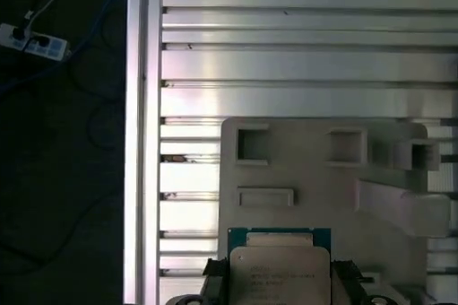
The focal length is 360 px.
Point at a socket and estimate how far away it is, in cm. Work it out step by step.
Pixel: (56, 49)
Edge pixels: (30, 53), (35, 32)
Span in pixels = √((35 - 30)² + (53 - 32)²) = 22 px
Actual span ≈ 7.2 cm
Distance = focal length · actual span / span in pixels = 360 · 7.2 / 22 = 117.8 cm
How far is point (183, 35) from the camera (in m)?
0.378
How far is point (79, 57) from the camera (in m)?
1.195
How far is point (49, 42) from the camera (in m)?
1.185
